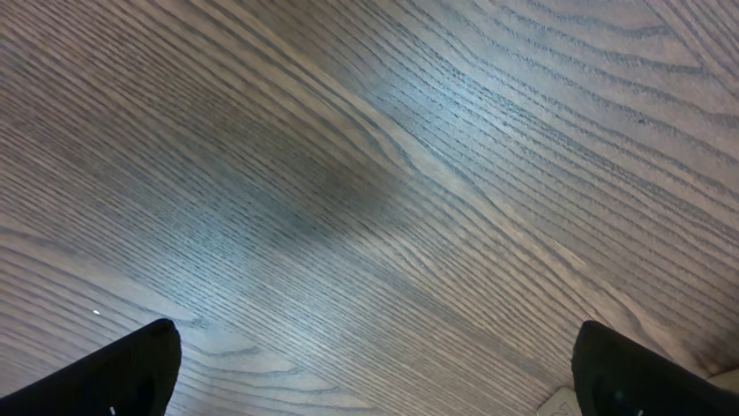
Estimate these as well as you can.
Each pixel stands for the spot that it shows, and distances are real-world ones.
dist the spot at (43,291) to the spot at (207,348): 0.097 m
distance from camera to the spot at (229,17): 0.177 m
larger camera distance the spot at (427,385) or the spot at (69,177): The spot at (427,385)
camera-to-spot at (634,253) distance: 0.235 m
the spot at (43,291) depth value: 0.214 m
